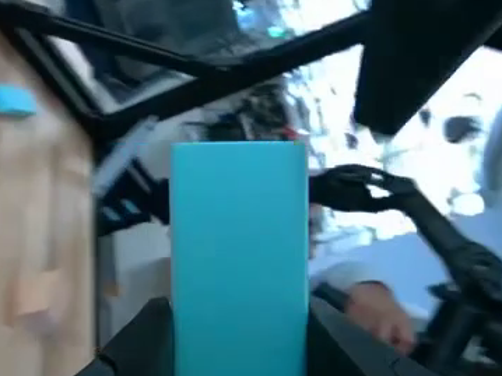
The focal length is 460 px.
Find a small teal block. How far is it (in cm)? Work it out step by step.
Location: (238, 179)
Edges: (172, 283), (306, 282)
Apparent span = sqrt((306 - 172)^2 + (283 - 282)^2) = 134 px
Real span: about 2.7 cm
Distance from the camera = focal length * real span / apparent span = 460 * 2.7 / 134 = 9.3 cm
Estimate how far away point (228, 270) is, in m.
0.092
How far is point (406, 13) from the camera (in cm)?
11.0
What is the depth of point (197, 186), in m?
0.093
